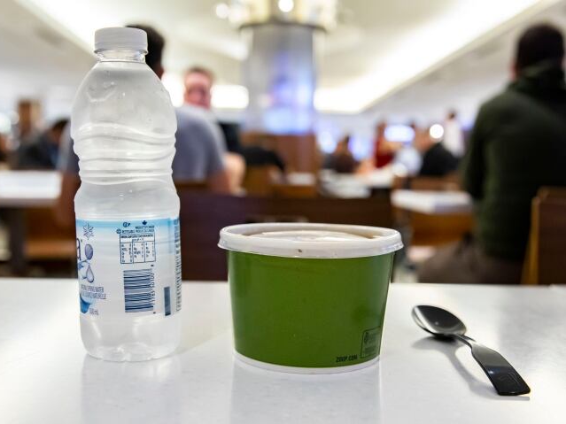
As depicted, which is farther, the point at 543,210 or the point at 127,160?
the point at 543,210

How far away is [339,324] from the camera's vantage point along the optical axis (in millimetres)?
533

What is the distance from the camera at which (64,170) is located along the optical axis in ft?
7.08

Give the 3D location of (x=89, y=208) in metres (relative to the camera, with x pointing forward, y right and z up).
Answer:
(0.58, -0.20, 0.00)

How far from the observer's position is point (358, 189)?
5.31m

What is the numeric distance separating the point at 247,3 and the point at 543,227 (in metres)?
6.99

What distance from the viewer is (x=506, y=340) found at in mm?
654

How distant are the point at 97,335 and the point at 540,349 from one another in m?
0.48

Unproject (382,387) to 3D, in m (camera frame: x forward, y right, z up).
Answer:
(0.51, 0.09, -0.16)

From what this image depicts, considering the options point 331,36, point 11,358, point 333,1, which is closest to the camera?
point 11,358

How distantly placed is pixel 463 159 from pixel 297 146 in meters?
4.66

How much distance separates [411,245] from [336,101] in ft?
51.6

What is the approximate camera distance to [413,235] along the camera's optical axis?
3.36 metres

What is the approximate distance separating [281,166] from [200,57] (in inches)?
279

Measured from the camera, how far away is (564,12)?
20.8ft

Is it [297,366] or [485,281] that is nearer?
[297,366]

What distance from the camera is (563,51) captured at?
2178 millimetres

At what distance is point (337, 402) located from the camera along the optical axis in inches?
18.4

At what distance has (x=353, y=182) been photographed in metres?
5.75

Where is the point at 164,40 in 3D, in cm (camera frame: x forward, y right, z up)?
(139, -29, 42)

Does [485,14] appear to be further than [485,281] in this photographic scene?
Yes

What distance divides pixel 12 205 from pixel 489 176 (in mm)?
2047

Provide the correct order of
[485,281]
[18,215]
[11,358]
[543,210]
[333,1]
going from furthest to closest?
[333,1], [18,215], [485,281], [543,210], [11,358]
